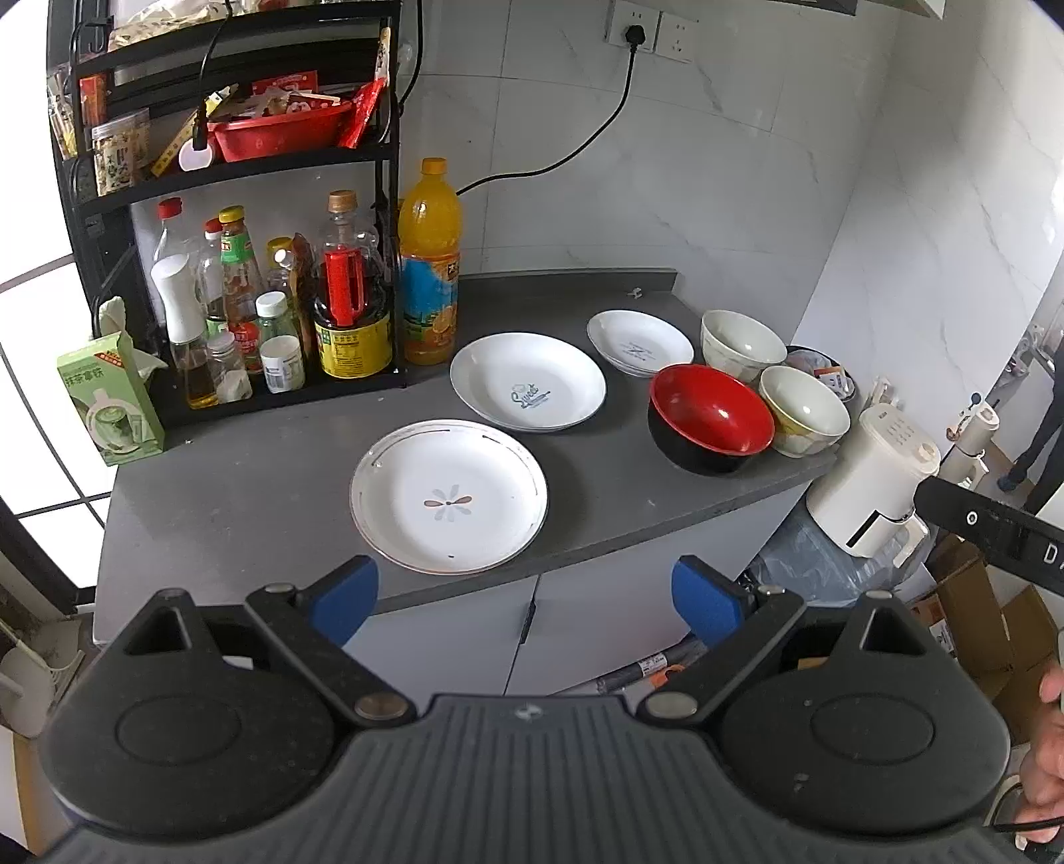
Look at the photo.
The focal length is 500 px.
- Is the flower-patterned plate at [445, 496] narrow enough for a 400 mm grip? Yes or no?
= Yes.
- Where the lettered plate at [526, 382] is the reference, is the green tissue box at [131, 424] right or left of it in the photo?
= left
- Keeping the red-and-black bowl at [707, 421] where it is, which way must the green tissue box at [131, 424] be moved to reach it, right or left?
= right
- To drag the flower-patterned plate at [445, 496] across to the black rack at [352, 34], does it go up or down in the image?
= up
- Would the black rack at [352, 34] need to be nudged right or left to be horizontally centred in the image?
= right
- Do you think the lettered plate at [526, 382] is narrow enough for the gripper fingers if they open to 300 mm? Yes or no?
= Yes.
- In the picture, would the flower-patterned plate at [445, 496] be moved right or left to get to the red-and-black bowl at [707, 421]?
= right
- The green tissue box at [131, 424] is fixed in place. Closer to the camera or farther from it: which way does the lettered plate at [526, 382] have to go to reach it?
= closer
